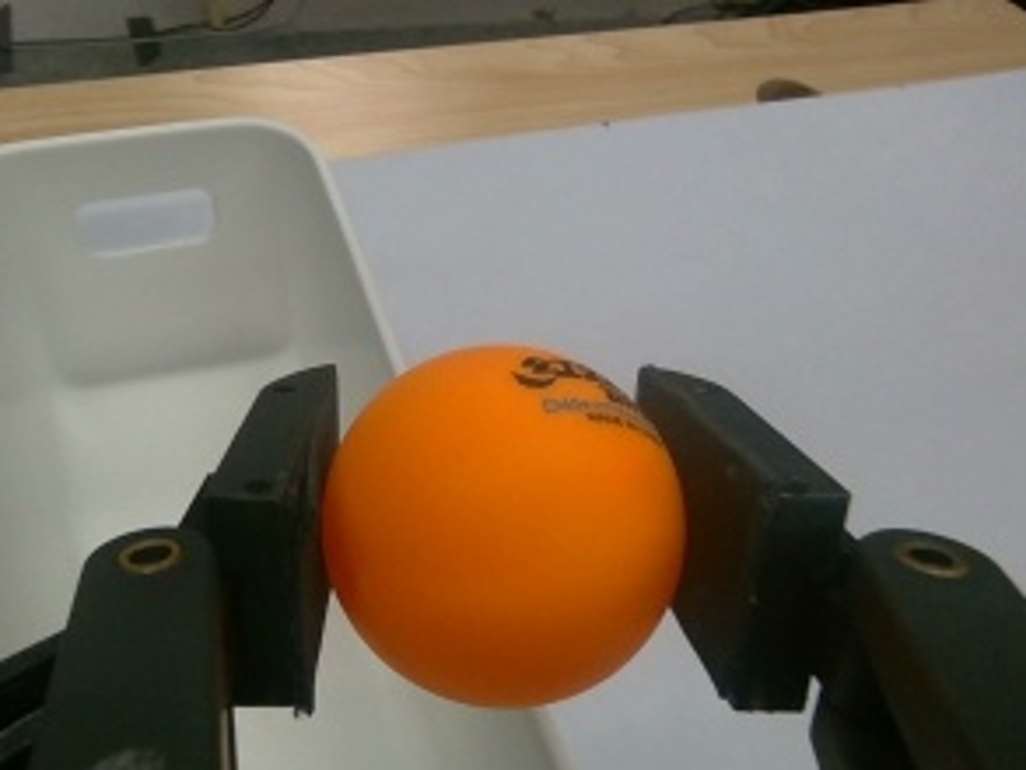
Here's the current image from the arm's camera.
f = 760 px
Does the orange ping-pong ball at (505, 498) surpass 2 cm in width?
yes
How far away from the viewer does the orange ping-pong ball at (505, 498) sit (centimeters)? A rough figure will do. Number only.
8
